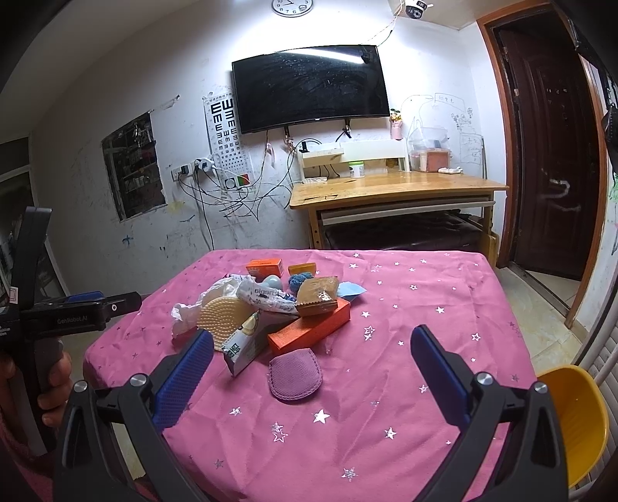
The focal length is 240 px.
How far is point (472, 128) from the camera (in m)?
1.339
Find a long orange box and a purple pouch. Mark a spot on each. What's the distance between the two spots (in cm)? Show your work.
Long orange box: pixel (305, 331), depth ≈ 21.7 cm
Purple pouch: pixel (294, 373), depth ≈ 18.5 cm
Offset across the image ≈ 3.0 cm
Depth offset = 21.7 - 18.5 = 3.2 cm
Straight-line distance = √(offset across the image² + depth offset²) = √(3.0² + 3.2²) = 4.4 cm
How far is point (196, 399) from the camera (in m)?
0.178
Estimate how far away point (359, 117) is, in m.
1.293
